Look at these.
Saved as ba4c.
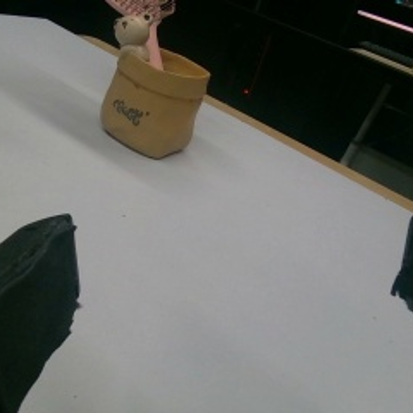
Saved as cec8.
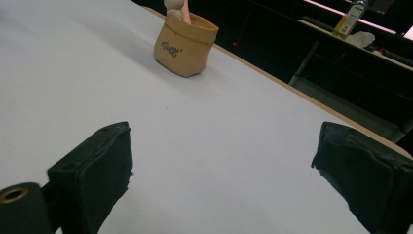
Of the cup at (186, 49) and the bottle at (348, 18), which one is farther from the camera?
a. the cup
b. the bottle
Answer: b. the bottle
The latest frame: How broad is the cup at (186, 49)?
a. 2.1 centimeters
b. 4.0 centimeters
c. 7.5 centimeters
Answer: c. 7.5 centimeters
